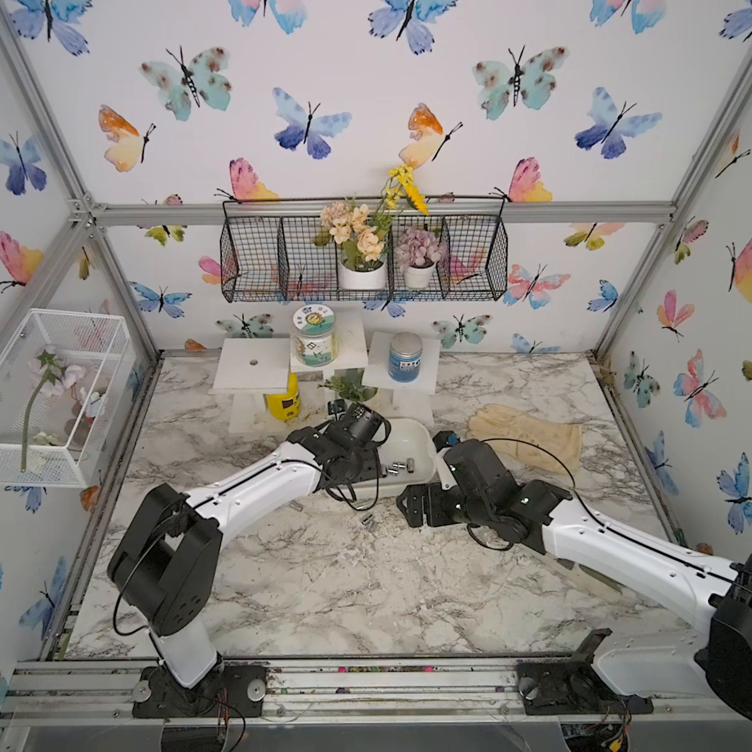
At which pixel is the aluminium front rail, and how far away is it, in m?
(297, 694), 0.762 m
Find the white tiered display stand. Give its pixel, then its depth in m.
(247, 371), 0.992 m
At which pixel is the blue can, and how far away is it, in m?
(404, 352), 0.906 m
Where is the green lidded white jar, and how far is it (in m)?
(314, 324), 0.841 m
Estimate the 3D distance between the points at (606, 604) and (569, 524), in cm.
42.1
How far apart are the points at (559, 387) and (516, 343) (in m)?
0.163
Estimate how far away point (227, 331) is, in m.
1.227
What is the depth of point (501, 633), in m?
0.813
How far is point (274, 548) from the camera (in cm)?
90.6
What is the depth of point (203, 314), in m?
1.188
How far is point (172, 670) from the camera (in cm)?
60.6
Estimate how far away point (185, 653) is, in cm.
57.7
